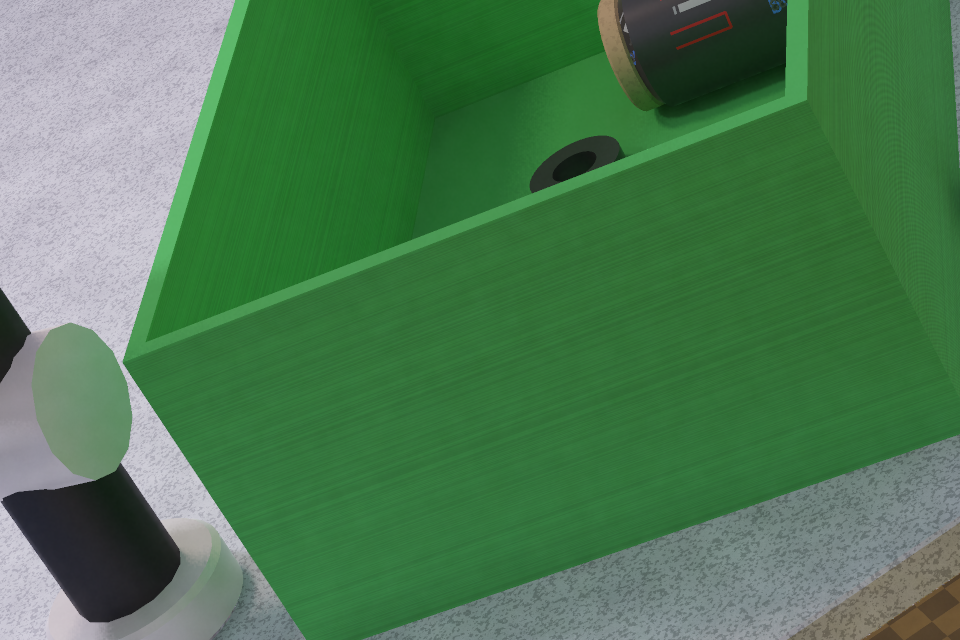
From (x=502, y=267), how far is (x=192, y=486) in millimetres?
450

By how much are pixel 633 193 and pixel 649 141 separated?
0.49m

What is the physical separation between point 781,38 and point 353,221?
0.30 meters

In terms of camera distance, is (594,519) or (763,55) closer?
(594,519)

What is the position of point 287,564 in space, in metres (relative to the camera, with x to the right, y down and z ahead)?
(-0.107, 0.136, 1.850)

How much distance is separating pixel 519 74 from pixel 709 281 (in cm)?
64.4

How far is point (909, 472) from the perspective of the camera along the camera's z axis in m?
1.75

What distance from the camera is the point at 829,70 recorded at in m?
1.73

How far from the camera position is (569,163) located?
217.9 centimetres

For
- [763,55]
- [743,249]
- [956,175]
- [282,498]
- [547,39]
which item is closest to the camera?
[743,249]

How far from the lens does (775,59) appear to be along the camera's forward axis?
2152mm

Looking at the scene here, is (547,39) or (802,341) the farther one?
(547,39)

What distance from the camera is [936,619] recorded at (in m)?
2.73

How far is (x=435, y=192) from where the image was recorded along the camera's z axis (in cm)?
227.2

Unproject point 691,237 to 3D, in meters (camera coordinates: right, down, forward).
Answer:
(0.109, -0.042, 1.706)

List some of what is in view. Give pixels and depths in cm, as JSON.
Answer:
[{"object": "jar", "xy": [689, 45], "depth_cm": 214.4}]

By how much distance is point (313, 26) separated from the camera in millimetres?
2199

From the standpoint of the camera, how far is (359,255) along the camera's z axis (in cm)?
213.1
